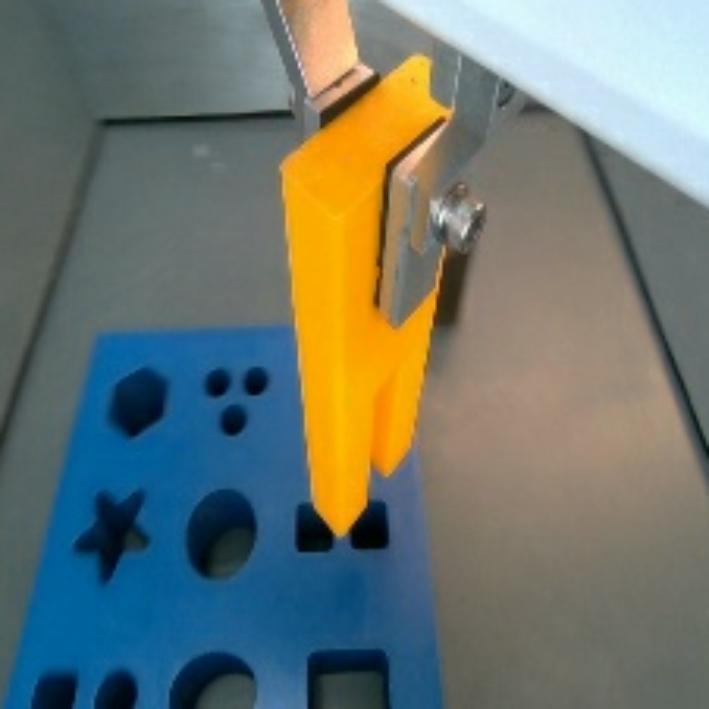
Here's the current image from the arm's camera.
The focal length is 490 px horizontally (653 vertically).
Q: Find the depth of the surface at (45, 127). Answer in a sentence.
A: The scene depth at the surface at (45, 127) is 46.5cm.
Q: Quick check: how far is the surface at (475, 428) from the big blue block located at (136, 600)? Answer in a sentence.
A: A string stretched from the surface at (475, 428) to the big blue block located at (136, 600) would measure 25.1cm.
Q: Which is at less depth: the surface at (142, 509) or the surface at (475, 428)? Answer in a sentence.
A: Of the surface at (475, 428) and the surface at (142, 509), the one nearer the lens is the surface at (142, 509).
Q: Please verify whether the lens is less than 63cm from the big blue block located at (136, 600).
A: yep
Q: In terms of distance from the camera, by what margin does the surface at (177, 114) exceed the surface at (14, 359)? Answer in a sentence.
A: From the camera, the surface at (177, 114) is more distant than the surface at (14, 359) by 16.5cm.
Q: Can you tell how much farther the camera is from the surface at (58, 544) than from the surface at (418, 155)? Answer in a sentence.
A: The depth gap between the surface at (418, 155) and the farther surface at (58, 544) is 17.8cm.
